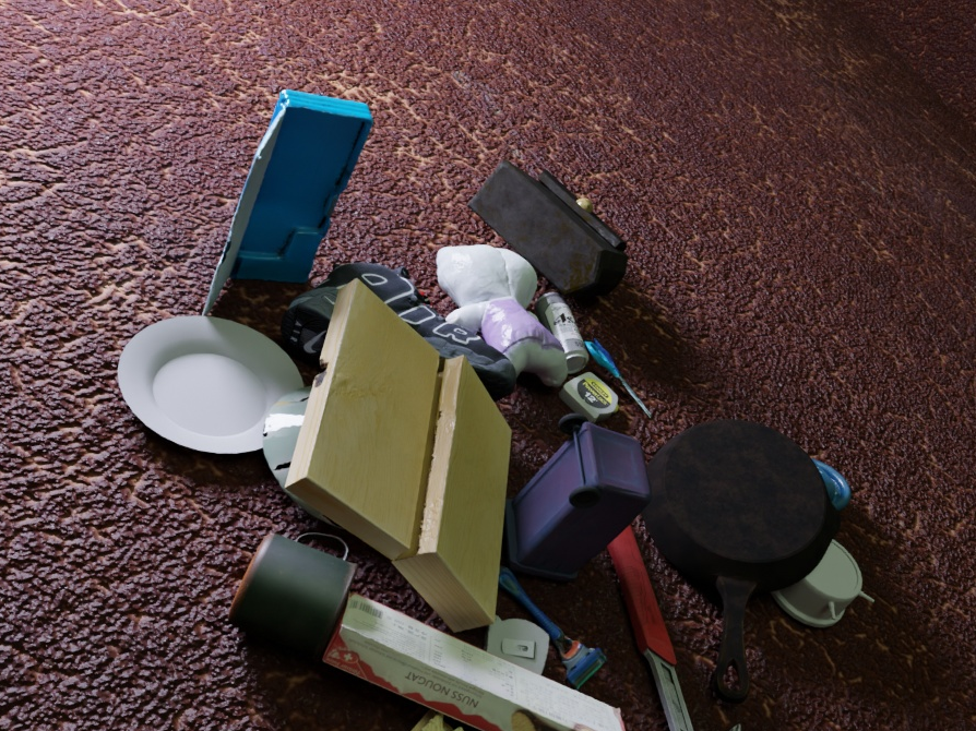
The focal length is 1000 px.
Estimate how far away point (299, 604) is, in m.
0.809
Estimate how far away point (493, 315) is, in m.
1.161
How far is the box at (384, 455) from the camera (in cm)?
94.0
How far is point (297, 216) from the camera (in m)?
0.979
